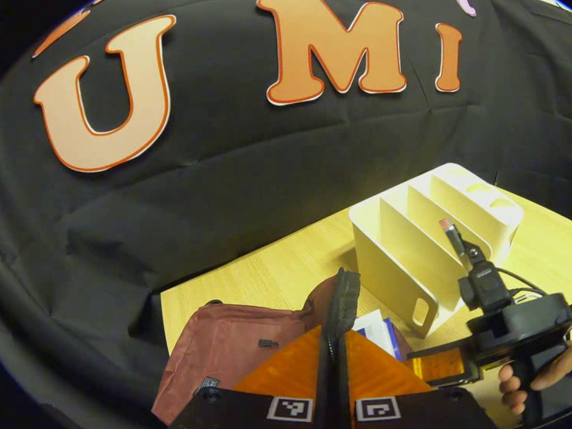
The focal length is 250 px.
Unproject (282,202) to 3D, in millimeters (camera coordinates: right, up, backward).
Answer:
(-10, 33, -595)

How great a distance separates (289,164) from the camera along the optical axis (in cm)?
53.1

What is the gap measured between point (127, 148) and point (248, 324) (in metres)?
0.404

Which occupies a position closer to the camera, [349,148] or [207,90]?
[207,90]

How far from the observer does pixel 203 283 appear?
24.27 inches

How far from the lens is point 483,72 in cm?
55.7

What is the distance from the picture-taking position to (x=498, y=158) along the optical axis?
3.009ft

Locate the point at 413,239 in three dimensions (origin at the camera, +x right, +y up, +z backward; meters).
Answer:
(0.235, -0.051, -0.410)

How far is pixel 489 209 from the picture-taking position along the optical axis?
1.252 feet

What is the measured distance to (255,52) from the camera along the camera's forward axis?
341mm

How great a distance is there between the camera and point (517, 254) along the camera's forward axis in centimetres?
39.6

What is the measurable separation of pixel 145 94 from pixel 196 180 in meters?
0.220

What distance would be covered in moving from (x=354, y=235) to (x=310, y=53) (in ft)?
1.323

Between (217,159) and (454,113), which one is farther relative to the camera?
(454,113)

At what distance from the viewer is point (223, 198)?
51.7cm

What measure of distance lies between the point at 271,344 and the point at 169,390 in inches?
7.53

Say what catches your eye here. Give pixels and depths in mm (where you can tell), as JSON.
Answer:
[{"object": "maroon schoolbag", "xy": [225, 338], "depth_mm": 345}, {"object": "cream bookshelf", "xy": [426, 241], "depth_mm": 378}, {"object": "held book", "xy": [384, 331]}, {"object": "table", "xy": [287, 272], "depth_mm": 590}]

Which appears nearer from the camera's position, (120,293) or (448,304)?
(448,304)
